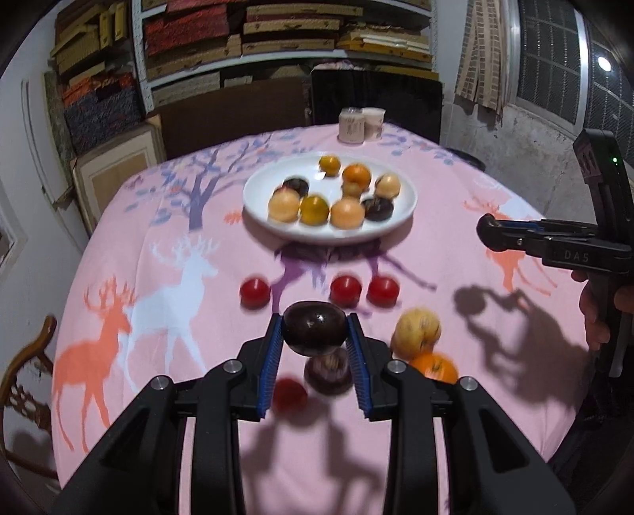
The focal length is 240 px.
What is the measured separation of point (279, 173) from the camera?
15.98 inches

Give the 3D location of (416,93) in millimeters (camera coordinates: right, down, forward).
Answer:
(693, -1123, 1245)

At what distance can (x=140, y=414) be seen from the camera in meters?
0.046

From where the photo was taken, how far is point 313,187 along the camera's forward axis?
0.393 meters

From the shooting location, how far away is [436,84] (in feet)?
3.986

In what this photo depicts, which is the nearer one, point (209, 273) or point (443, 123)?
point (209, 273)

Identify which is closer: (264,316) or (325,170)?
(264,316)

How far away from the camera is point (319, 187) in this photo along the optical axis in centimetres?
39.2

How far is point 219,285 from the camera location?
260mm

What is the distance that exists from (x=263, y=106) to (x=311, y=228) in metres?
1.208

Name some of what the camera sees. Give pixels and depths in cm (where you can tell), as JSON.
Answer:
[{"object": "white oval plate", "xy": [404, 213], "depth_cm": 28.3}, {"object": "yellow fruit", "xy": [416, 332], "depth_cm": 17.8}, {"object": "wooden chair", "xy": [23, 356]}, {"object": "smooth dark plum", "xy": [314, 327], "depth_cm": 10.3}, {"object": "dark fruit", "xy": [329, 371], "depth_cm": 17.3}]

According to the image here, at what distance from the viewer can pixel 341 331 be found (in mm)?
107

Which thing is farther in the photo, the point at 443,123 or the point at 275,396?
the point at 443,123

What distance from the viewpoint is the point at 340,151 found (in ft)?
1.751

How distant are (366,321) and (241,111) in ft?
4.398

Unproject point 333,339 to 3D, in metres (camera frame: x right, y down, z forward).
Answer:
(0.009, 0.035, 0.104)

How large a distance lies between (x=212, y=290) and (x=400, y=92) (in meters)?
1.622

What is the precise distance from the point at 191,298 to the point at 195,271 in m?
0.043
